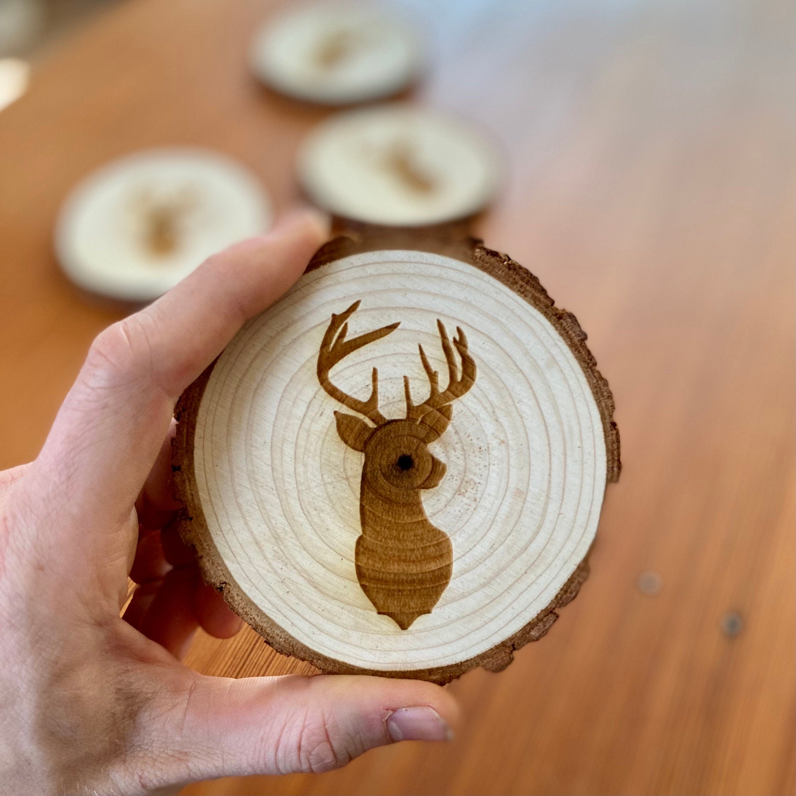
How long is the deer silhouette engraving at 396,475? Report lengths in m. Tell me briefly.
Answer: I make the deer silhouette engraving at 396,475 about 0.064 m.
Estimate how far from the lens the deer silhouette engraving at 396,475 is. Report lengths in m. Tell me briefly.
Answer: Depth: 0.232 m.
